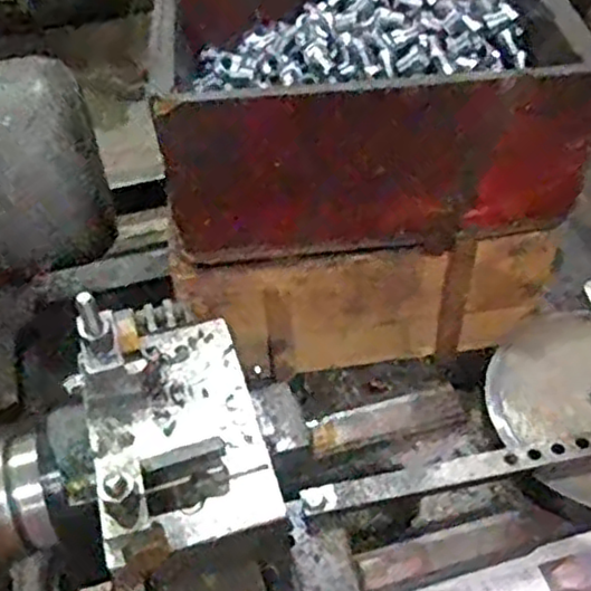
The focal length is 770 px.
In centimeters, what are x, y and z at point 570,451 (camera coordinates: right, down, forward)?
(19.7, 11.2, 54.3)

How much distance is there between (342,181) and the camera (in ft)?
2.082

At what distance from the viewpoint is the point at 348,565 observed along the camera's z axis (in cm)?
50.1

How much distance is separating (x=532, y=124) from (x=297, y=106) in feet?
0.599

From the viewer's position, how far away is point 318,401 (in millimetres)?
777

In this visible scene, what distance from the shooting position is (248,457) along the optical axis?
0.503 meters

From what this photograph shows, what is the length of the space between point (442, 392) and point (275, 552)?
20.0 cm

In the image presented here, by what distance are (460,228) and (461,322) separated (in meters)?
0.121

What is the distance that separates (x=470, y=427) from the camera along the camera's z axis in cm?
61.5

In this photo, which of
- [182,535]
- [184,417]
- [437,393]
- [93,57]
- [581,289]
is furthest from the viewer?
[93,57]

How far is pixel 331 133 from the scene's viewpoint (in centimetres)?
60.5

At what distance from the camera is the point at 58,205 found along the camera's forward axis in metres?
0.682

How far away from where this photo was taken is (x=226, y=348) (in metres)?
0.570

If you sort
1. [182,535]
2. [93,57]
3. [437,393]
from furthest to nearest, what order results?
1. [93,57]
2. [437,393]
3. [182,535]

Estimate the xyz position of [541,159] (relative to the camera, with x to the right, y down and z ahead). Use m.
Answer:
(0.200, -0.110, 0.634)

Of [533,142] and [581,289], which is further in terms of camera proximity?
[581,289]

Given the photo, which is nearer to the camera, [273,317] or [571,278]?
[273,317]

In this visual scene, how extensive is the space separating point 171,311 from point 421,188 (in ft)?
0.756

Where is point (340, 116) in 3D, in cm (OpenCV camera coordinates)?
(3.4, -13.5, 59.5)

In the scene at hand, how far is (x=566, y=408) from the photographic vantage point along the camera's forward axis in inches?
22.84

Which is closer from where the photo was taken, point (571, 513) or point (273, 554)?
point (273, 554)

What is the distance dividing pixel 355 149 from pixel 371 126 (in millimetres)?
22

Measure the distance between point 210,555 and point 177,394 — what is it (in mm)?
115
